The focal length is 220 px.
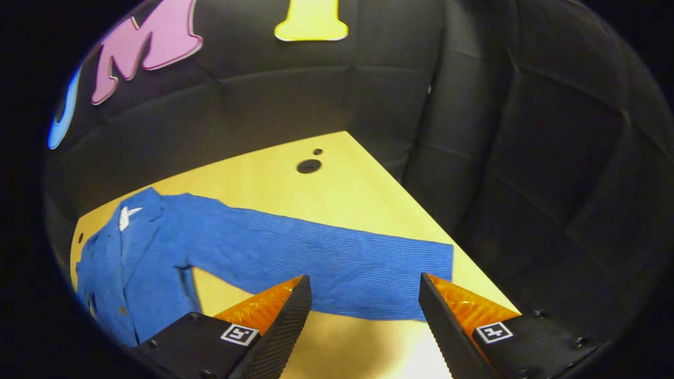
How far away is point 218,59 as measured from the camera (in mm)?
334

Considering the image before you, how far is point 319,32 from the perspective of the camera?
371mm

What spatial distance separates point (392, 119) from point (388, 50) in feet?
0.841

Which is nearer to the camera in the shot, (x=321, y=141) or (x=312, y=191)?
(x=312, y=191)

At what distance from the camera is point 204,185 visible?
0.434 meters

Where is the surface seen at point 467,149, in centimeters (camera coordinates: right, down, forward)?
(41.0, -14.9, 58.9)

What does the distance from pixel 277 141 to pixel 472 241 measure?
0.761 metres

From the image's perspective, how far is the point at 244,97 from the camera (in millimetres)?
434

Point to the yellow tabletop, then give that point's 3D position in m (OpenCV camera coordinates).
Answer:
[305,189], at (-0.058, 0.001, 0.397)

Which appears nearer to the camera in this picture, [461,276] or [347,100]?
[461,276]

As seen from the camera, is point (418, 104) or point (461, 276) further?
point (418, 104)

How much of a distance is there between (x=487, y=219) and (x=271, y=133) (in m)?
0.726

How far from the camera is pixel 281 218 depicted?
12.85 inches

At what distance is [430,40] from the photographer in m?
0.456

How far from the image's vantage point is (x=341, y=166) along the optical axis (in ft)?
1.506

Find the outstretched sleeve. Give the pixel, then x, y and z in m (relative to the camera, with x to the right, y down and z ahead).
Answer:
(332, 261), at (-0.007, 0.105, 0.267)

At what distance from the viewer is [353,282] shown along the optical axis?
0.238 m

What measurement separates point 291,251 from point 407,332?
18.8 cm

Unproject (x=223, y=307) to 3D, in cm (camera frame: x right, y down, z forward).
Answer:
(-14.8, 16.4, 20.4)
